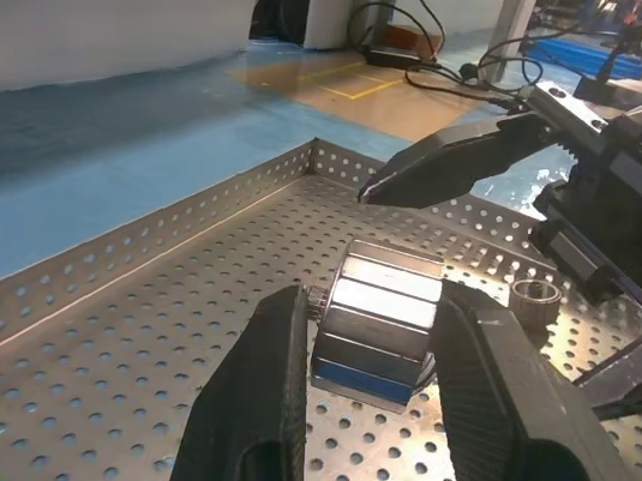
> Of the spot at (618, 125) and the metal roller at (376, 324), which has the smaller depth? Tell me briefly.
The metal roller at (376, 324) is the nearer one.
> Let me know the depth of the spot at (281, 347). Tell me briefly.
It's about 7.7 centimetres away.
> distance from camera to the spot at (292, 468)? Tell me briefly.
Its depth is about 6.0 centimetres.
